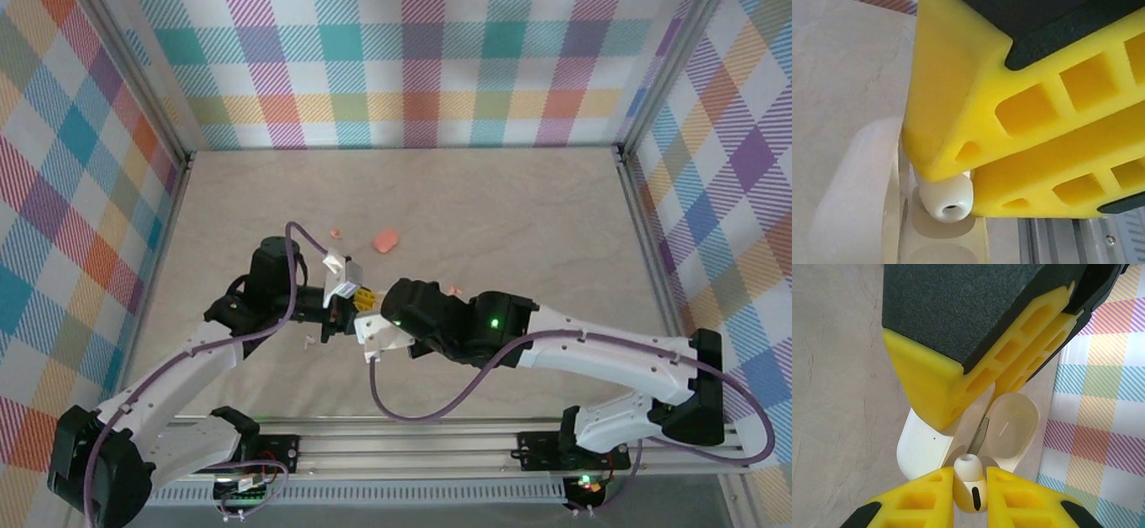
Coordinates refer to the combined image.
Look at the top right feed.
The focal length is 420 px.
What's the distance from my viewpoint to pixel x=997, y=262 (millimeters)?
about 367mm
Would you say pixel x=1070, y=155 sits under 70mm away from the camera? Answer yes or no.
no
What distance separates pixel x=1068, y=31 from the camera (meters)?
about 0.062m
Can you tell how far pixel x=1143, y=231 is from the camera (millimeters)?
about 448mm
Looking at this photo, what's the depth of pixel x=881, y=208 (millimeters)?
about 67mm
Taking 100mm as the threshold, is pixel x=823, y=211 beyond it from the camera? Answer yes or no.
no
